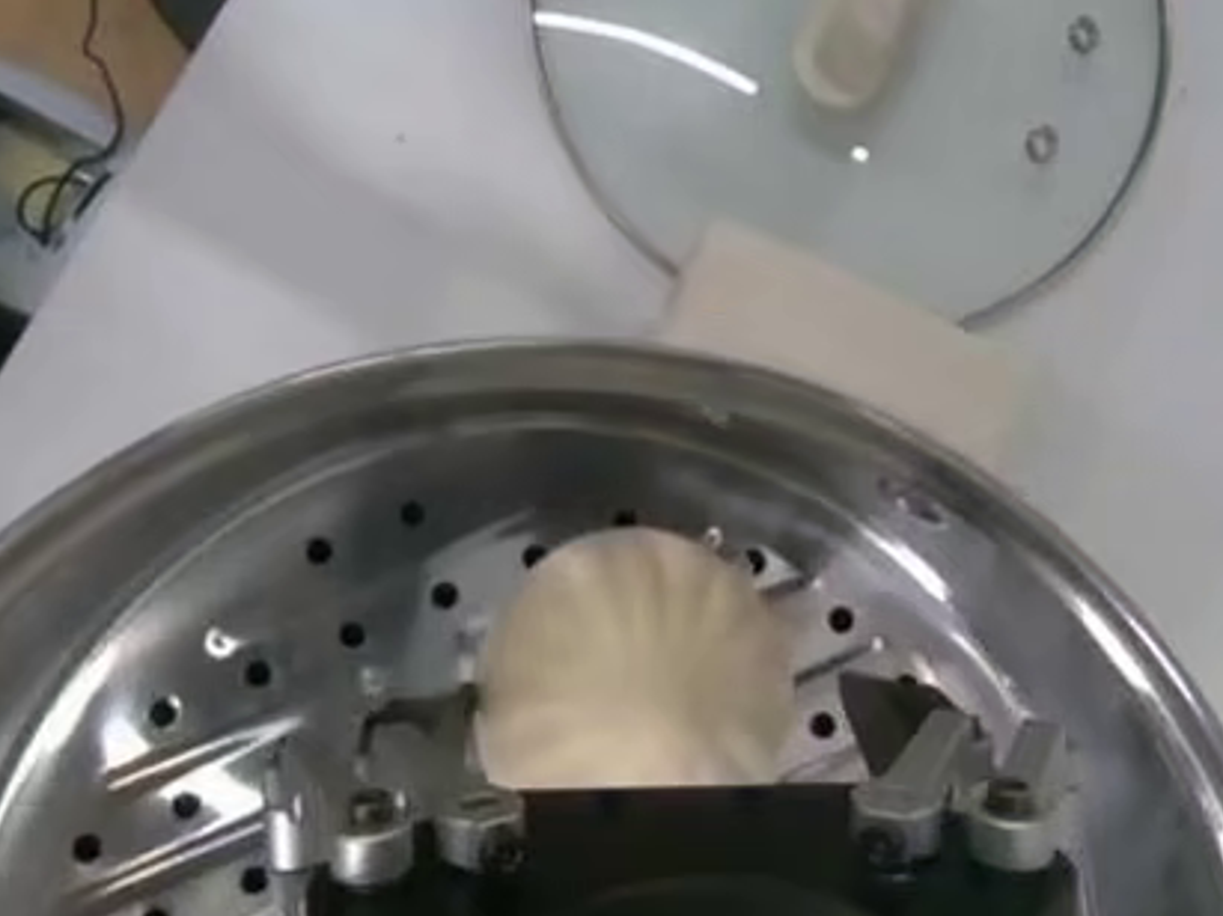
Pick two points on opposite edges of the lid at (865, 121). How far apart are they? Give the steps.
Real span ≈ 26.9 cm
Endpoints: (557, 121), (1156, 121)
Span in the image = 1156 - 557 = 599 px
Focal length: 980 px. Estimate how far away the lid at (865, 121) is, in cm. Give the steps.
Depth = focal length * real span / span in the image = 980 * 26.9 / 599 = 44.0 cm
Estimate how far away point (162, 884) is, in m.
0.25
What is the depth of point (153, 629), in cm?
25.5
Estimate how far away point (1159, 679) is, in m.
0.20
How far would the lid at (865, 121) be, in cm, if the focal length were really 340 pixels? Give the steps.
Depth = focal length * real span / span in the image = 340 * 26.9 / 599 = 15.3 cm
